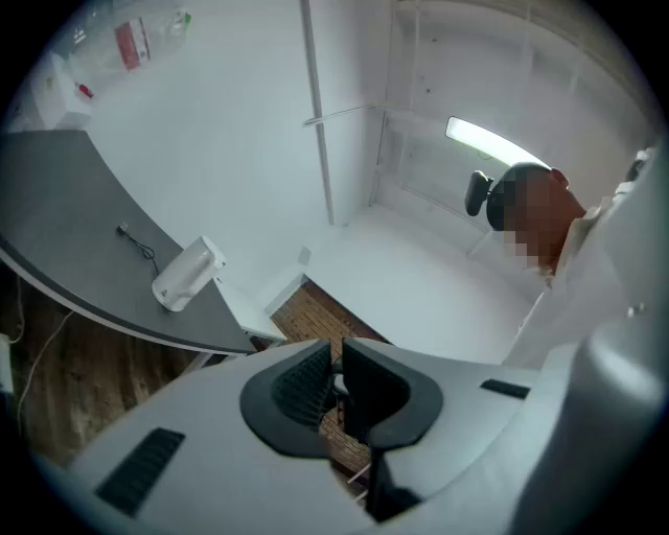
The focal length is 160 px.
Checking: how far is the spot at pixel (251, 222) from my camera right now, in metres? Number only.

1.14

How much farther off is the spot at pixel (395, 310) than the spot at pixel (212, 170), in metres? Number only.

0.87

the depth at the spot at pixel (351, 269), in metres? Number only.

1.86

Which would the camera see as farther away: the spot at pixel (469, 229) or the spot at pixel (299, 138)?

spot at pixel (469, 229)

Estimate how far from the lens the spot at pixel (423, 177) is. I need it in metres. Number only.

1.82

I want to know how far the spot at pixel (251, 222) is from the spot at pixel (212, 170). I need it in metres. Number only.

0.48

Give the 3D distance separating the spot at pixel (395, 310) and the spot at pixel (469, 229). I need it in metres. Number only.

1.47

